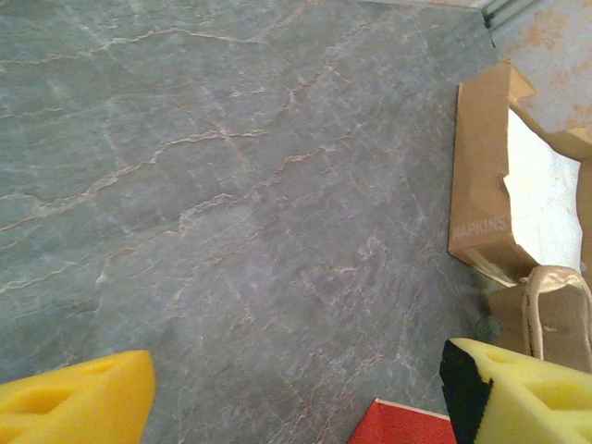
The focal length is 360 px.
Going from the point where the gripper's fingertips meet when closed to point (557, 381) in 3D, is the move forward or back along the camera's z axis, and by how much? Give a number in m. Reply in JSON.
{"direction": "back", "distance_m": 0.024}

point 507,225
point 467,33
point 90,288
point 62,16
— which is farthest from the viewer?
point 467,33

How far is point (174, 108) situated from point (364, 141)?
0.154 meters

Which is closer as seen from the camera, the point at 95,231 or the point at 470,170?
the point at 95,231

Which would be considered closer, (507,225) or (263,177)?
(263,177)

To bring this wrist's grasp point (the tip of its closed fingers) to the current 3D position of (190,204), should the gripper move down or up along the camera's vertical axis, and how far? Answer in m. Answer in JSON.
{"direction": "up", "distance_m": 0.045}

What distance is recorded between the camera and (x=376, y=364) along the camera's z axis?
0.254 m

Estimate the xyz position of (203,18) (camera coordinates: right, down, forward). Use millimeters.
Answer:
(-59, -138, 244)

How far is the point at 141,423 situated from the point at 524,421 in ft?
0.269

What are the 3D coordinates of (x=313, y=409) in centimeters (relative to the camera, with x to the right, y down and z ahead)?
(1.3, 11.4, 22.1)

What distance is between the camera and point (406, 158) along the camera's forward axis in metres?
0.324

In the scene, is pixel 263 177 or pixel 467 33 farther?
pixel 467 33

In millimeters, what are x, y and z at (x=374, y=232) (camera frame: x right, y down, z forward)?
(64, 8, 282)

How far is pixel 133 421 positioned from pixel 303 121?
0.743ft

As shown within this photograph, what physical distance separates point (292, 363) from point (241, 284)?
58 mm

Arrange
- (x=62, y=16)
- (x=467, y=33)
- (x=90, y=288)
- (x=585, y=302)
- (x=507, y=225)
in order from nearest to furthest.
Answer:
(x=90, y=288), (x=62, y=16), (x=507, y=225), (x=585, y=302), (x=467, y=33)

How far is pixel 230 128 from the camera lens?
0.235 meters

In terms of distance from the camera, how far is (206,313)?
0.200 meters

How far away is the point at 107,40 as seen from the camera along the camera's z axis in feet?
0.675

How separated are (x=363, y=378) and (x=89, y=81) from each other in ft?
0.808

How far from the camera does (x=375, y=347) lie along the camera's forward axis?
10.11 inches

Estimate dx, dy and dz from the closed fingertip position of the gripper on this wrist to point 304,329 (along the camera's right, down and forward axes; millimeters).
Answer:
(7, 33, 137)

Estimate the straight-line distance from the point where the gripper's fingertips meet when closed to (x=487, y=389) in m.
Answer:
0.044

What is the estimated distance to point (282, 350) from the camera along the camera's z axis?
0.219m

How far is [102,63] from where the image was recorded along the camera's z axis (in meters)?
0.201

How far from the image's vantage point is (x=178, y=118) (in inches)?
8.56
